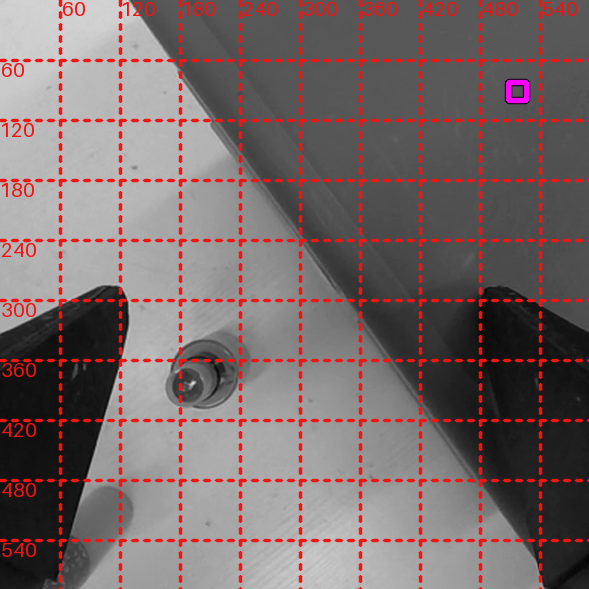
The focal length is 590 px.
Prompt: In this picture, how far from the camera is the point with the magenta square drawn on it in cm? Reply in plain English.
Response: The z-distance from the camera to the point with the magenta square drawn on it is 15.5 cm.

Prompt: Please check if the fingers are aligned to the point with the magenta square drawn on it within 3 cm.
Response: no

